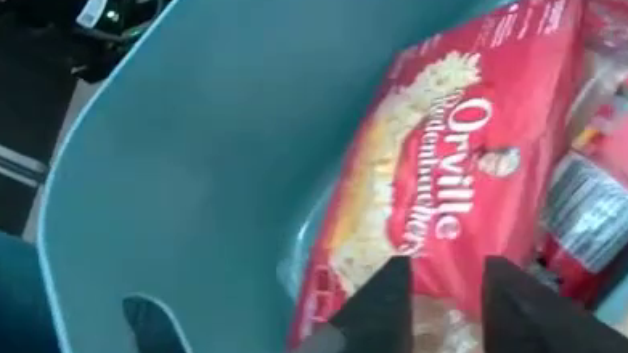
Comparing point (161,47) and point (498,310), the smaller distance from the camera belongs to point (498,310).
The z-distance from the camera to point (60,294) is 173 mm.
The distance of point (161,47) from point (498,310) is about 177 mm.
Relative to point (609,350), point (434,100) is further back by 125 mm.
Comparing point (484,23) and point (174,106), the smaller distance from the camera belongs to point (484,23).
